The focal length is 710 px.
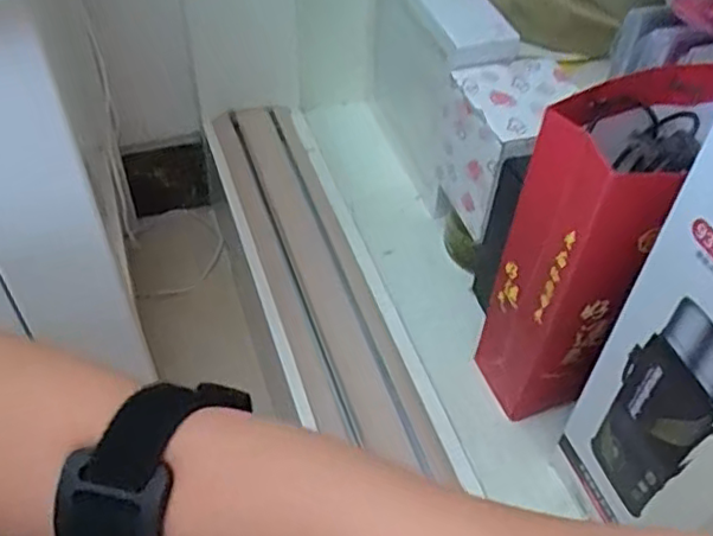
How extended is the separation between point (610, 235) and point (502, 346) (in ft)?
0.489

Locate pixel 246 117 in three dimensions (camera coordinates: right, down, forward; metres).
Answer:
(-0.110, -0.151, 0.716)

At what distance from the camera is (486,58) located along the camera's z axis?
0.532m

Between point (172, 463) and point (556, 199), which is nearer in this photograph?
point (172, 463)

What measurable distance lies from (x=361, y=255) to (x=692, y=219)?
35.0 cm

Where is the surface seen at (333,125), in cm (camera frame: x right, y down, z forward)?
(-2.3, -14.5, 72.3)

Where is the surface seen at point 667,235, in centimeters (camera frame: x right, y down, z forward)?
(14.3, -1.5, 32.4)

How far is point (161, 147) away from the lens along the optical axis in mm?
752

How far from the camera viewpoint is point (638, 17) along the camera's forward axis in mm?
479

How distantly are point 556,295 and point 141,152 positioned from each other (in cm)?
49.7

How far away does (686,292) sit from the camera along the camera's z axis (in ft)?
1.057

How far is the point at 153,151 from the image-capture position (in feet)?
2.448

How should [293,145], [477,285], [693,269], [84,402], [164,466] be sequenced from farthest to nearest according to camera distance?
[293,145] → [477,285] → [693,269] → [84,402] → [164,466]

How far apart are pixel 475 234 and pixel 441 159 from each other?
73 mm

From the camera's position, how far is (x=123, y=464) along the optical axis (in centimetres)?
20.0

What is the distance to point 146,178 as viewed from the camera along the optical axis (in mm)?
756

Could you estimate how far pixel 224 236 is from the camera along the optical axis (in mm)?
753

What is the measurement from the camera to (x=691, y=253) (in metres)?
0.313

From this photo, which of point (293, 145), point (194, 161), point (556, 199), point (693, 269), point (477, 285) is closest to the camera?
point (693, 269)

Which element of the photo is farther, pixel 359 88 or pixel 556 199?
pixel 359 88

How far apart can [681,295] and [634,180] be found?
6.1 centimetres

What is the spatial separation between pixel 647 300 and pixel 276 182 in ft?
1.501
